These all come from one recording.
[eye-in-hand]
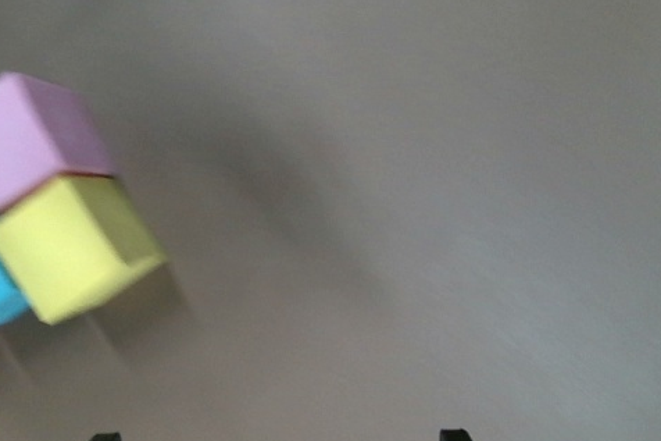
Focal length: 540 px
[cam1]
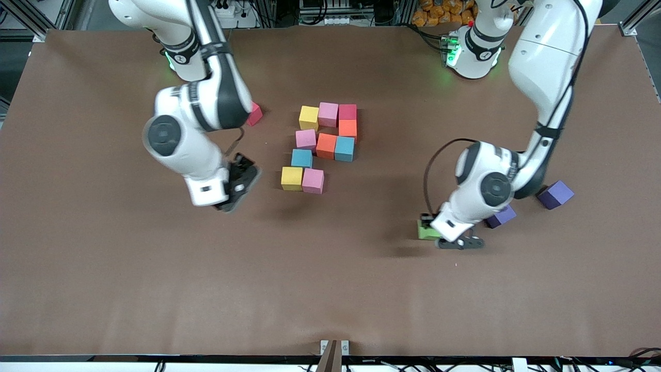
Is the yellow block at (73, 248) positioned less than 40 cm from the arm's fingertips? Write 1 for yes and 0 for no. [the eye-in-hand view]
1
